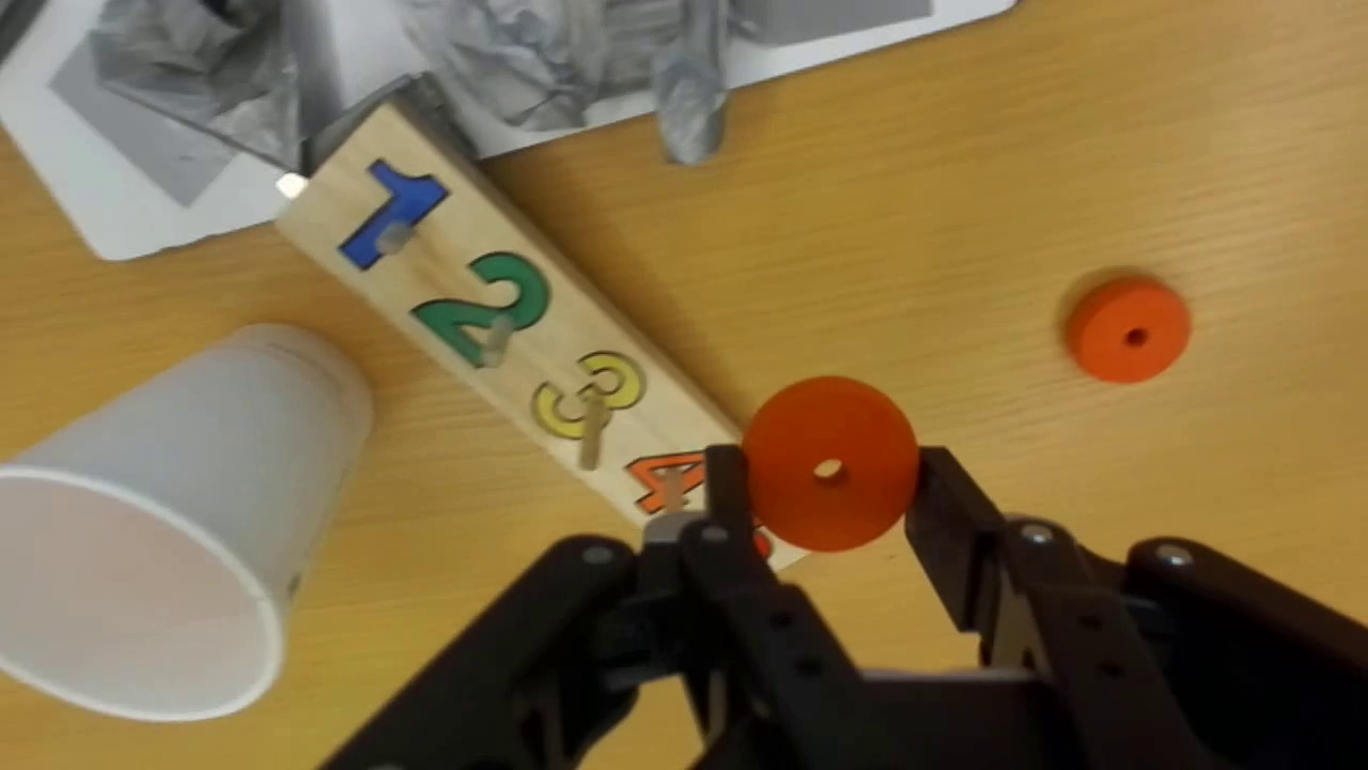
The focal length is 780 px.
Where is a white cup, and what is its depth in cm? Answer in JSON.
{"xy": [234, 437], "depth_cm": 21.8}
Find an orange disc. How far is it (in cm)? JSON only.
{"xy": [839, 417], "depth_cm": 15.6}
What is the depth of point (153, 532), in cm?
25.2
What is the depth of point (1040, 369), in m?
0.273
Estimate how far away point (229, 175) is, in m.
0.247
